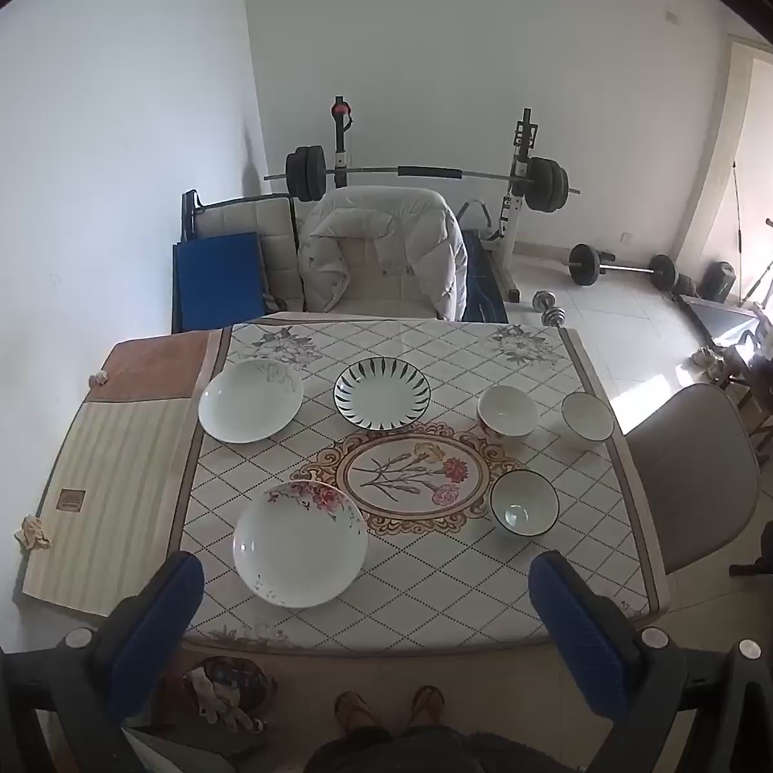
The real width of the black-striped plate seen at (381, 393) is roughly 18.8 centimeters.
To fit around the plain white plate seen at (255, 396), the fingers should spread 21.8 centimeters.
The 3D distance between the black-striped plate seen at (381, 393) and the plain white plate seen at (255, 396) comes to 25.5 centimeters.
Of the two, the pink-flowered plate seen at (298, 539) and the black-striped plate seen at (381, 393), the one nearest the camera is the pink-flowered plate.
